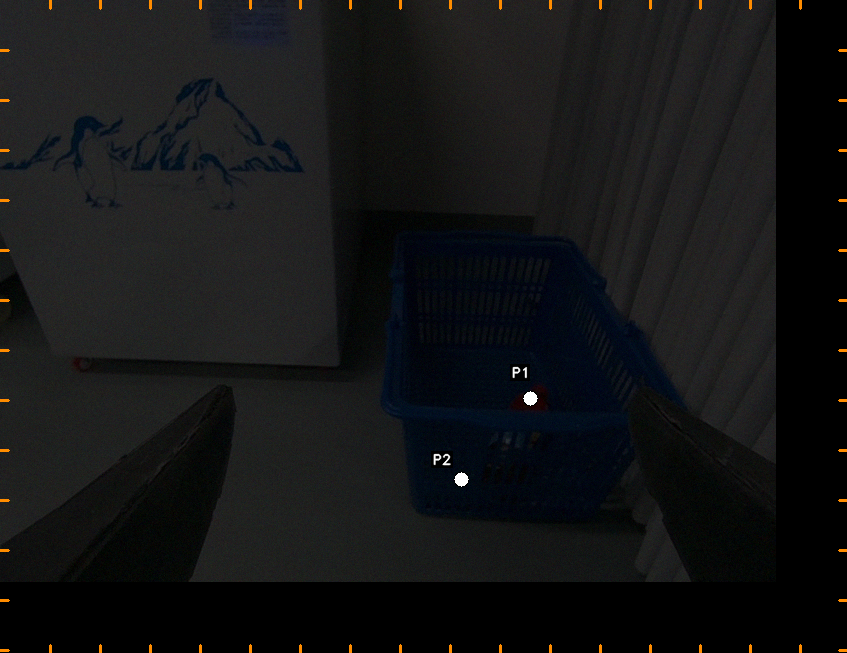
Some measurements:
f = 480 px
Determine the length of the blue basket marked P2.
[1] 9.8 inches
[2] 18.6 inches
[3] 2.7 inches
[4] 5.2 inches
2
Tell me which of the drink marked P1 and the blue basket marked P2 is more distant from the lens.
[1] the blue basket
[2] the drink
2
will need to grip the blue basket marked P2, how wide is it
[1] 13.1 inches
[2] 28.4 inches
1
